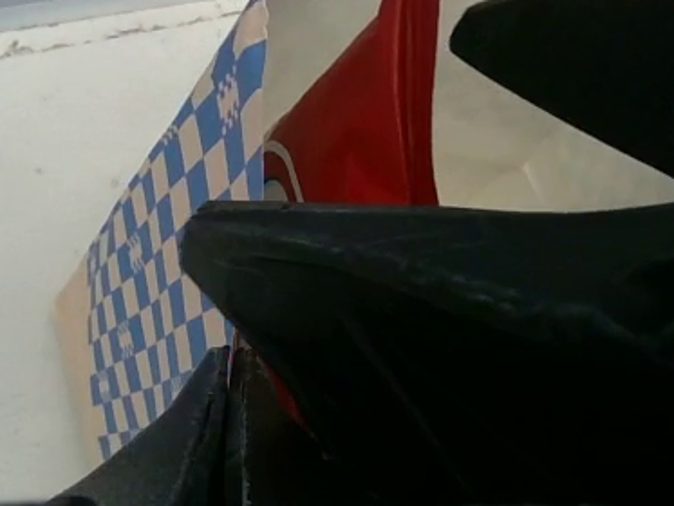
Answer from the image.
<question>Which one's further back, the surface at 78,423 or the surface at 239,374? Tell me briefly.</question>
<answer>Probably the surface at 78,423.</answer>
